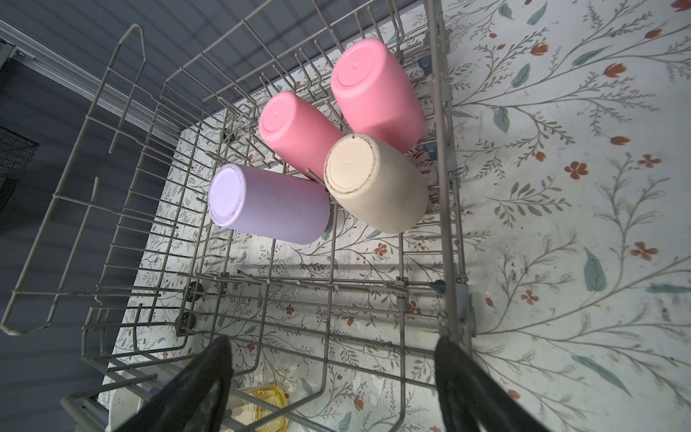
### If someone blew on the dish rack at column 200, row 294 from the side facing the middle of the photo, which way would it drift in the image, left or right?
left

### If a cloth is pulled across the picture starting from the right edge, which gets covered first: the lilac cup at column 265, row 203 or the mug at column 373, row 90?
the mug

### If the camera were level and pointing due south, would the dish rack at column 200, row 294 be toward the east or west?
east

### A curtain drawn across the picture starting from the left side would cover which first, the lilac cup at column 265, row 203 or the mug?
the lilac cup

